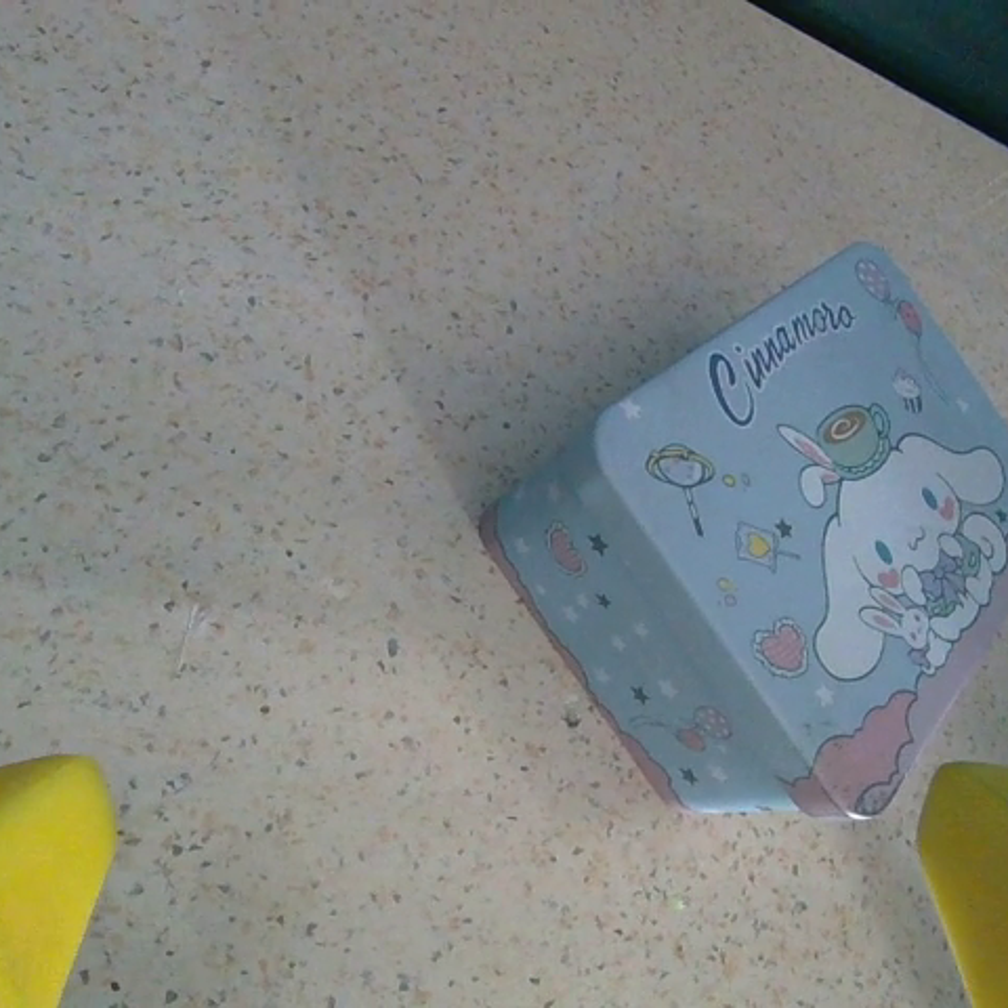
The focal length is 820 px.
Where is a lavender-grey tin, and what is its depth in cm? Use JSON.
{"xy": [780, 555], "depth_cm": 22.6}
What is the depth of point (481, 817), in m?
0.240
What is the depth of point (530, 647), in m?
0.267
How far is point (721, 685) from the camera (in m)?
0.216
